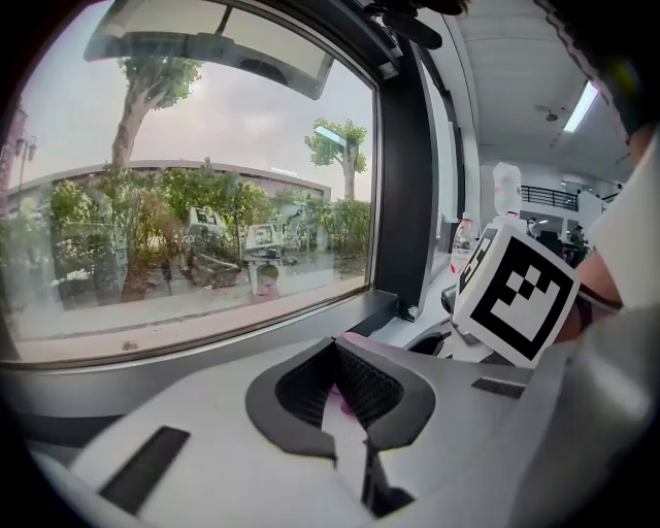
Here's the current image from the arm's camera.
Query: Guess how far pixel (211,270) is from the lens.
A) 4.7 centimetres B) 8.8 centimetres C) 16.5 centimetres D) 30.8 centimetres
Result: C
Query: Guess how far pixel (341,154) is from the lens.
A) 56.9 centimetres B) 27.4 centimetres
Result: B
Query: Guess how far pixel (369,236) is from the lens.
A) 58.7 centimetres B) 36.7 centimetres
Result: B
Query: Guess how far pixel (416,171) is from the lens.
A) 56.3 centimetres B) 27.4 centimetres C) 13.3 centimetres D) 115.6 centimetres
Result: B
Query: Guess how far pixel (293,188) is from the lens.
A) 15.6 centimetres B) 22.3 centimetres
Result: B
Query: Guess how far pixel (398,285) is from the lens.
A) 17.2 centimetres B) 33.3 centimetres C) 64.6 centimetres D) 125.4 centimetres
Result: B
